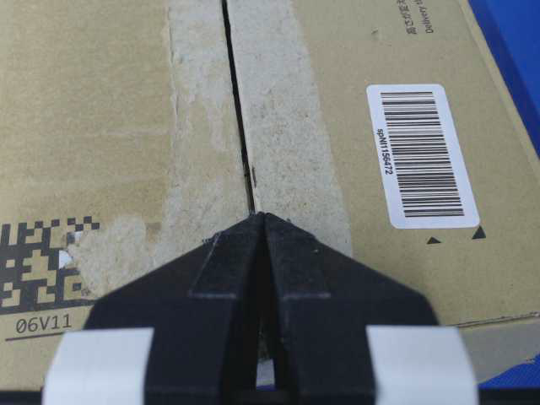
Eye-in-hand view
Say which is more distant from the camera: the surface at column 237, row 240 or the surface at column 34, row 153. the surface at column 34, row 153
For this image, is the camera closer to the surface at column 164, row 325 or not, when compared with the surface at column 325, row 178? yes
Farther one, the surface at column 171, row 105 or the surface at column 178, row 315? the surface at column 171, row 105
Between the surface at column 34, row 153 and the surface at column 171, row 105, what's the distance? roughly 4.8 cm
how far the surface at column 325, row 178 from the surface at column 237, row 240 roughly 5.5 cm
Tell me the distance between the camera and the surface at column 480, row 219. roughly 17.2 cm
Kindly provide the distance between the surface at column 164, row 325 and the surface at column 480, row 219. roughly 11.9 cm
